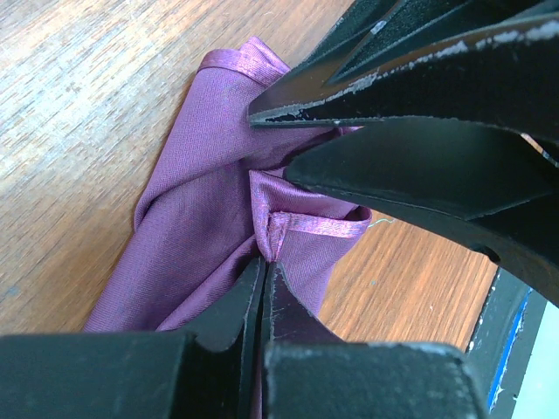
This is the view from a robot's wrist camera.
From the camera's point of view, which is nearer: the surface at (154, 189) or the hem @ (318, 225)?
The surface at (154, 189).
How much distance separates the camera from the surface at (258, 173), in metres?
Approx. 0.136m.
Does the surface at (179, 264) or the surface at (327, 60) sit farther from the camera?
The surface at (179, 264).
